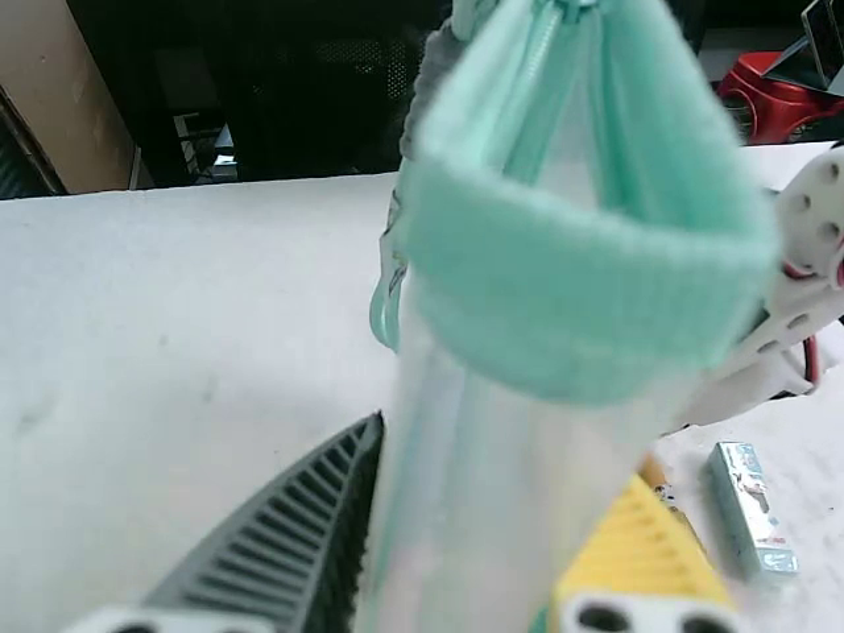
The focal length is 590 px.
### Determine whether the small teal-and-silver packet is wider than 0.0076 metres.
A: Yes
B: No
A: Yes

### How much length does the small teal-and-silver packet have?
A: 0.033 metres
B: 0.057 metres
B: 0.057 metres

